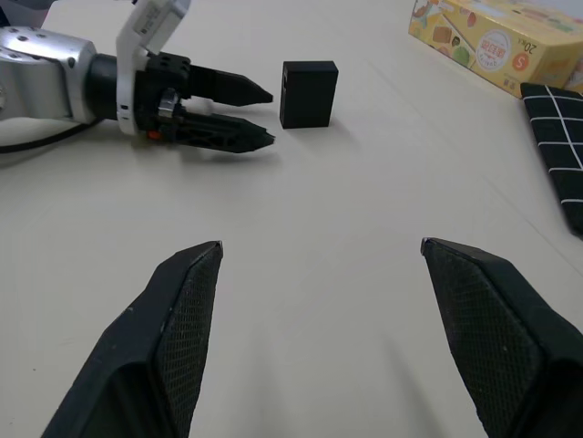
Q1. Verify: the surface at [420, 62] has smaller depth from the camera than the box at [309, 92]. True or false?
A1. false

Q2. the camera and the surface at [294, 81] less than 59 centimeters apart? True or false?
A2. true

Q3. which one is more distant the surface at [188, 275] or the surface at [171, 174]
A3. the surface at [171, 174]

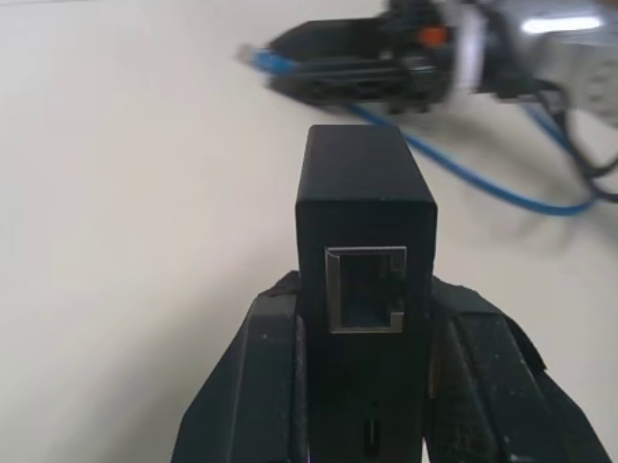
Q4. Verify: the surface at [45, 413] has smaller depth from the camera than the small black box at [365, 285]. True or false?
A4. false

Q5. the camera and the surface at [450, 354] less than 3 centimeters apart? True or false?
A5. false

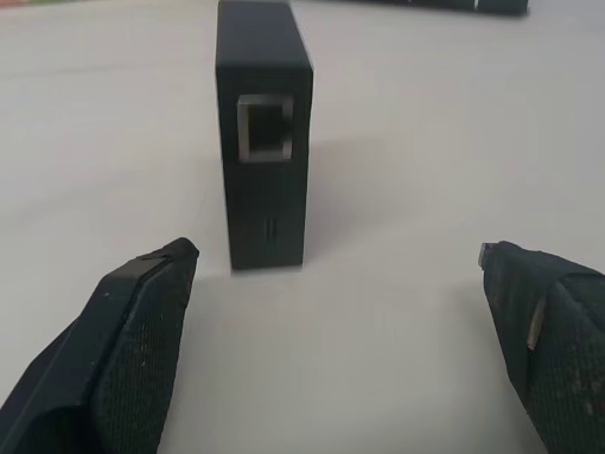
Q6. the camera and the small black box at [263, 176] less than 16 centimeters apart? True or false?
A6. true

